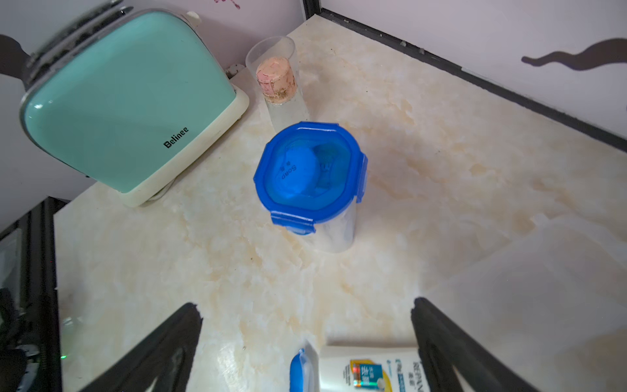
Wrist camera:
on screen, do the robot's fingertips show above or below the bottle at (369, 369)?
Above.

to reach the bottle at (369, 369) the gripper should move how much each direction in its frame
Right: 0.059 metres, then down: 0.146 metres, then forward: 0.051 metres.

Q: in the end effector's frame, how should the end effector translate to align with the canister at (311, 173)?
Right: 0.003 metres, then up: 0.023 metres.

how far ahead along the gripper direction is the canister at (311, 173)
0.093 metres.

